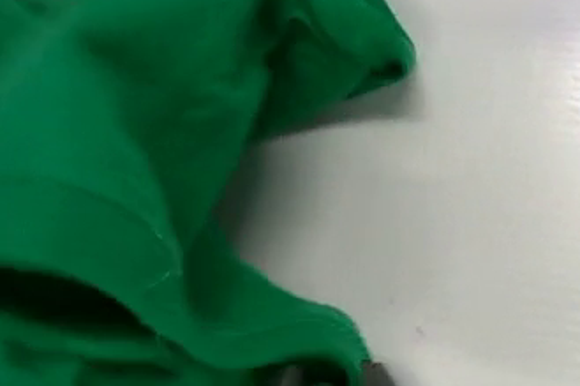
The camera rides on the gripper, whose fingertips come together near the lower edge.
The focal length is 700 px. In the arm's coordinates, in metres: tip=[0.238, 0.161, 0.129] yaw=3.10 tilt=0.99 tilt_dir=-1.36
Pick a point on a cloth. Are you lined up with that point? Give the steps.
Cloth: at (22, 291)
Going straight down, the gripper lands at: (451, 359)
Offset right in the picture ≈ -0.127 m
Offset up in the picture ≈ 0.025 m
Picture right, in the arm's axes = (cos(yaw), sin(yaw)) = (cos(3.10), sin(3.10)) = (-0.999, 0.042)
Picture up, in the arm's axes = (-sin(yaw), cos(yaw)) = (-0.042, -0.999)
Move = offset right × picture right + offset up × picture up = -0.127 × (-0.999, 0.042) + 0.025 × (-0.042, -0.999) = (0.126, -0.030) m
Target = tip + move = (0.238, 0.161) + (0.126, -0.030) = (0.364, 0.131) m
Distance to move = √(0.126² + (-0.030)²) = 0.130 m
Lined up (within 0.02 m)? 0.130 ≥ 0.02, so no
